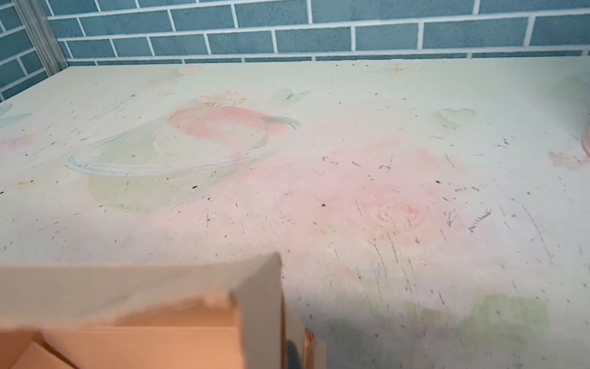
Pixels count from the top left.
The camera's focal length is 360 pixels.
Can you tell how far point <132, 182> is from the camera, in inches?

About 14 in

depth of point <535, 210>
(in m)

About 0.27 m

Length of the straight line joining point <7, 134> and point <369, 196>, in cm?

About 52 cm

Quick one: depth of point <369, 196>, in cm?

About 30 cm

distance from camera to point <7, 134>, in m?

About 0.49 m

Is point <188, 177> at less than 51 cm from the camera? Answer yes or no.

Yes

